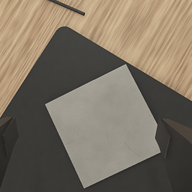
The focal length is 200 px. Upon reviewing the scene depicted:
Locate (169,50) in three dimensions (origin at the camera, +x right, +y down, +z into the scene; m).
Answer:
(0.074, -0.046, 0.204)

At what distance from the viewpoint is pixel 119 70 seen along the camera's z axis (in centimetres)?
19.7

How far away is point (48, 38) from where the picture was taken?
0.688 ft

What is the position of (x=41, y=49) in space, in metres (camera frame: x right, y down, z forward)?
(-0.059, -0.050, 0.209)

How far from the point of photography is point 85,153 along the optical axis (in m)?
0.19

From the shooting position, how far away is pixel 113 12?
208 millimetres

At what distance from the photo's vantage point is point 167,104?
19.8cm

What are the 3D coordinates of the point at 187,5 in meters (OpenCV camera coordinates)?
(0.093, -0.093, 0.206)

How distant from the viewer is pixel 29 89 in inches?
8.06

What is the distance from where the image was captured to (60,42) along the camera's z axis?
0.677 ft

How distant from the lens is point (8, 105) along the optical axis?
20.5 centimetres

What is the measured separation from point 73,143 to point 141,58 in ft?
0.36

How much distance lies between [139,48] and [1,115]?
0.524ft

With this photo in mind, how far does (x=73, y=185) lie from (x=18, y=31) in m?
0.17

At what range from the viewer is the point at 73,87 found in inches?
7.99
